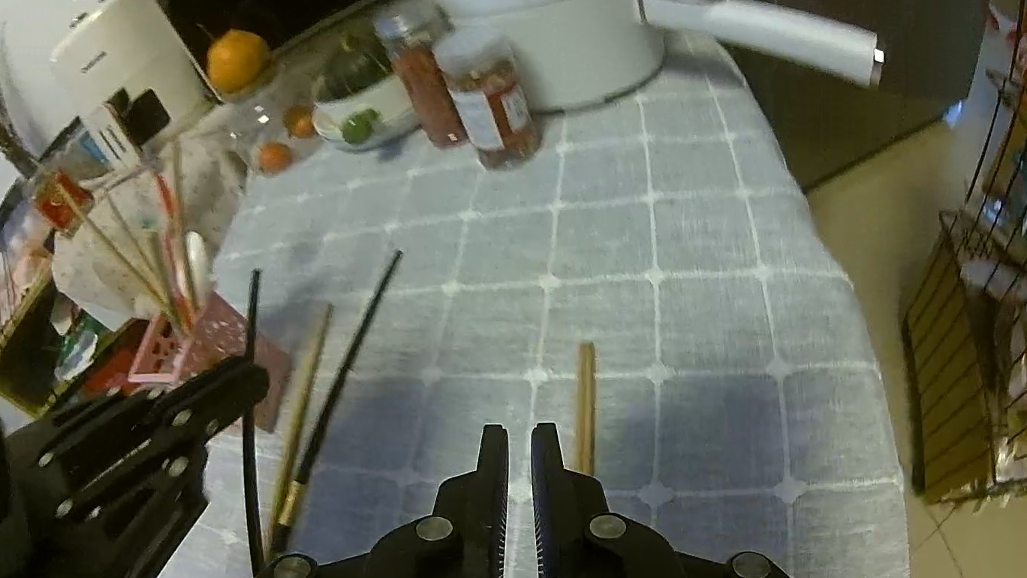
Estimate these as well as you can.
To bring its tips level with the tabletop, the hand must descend 12.0 cm.
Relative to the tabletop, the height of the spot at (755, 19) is 9.9 cm.
